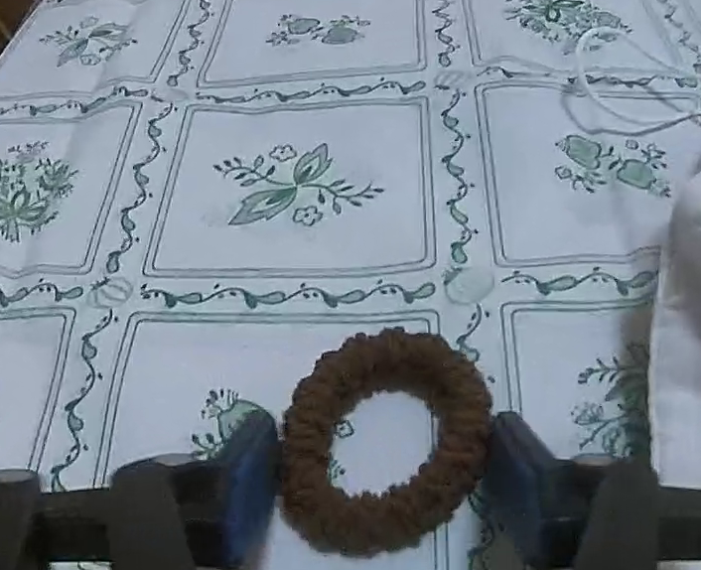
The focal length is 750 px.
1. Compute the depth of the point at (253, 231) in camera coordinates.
About 21.5 cm.
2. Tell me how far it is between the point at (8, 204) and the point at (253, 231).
My estimate is 8.8 cm.
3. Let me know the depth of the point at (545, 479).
It's 10.8 cm away.
